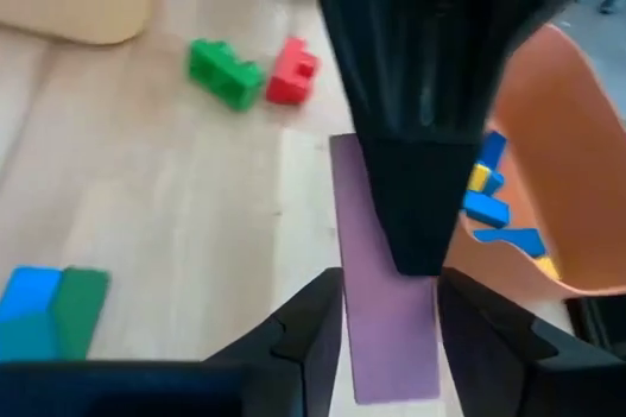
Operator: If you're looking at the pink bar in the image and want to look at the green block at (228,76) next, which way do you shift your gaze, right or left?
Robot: left
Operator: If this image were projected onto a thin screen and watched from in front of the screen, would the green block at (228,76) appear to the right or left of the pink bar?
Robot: left
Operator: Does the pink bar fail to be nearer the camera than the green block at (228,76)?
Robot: no
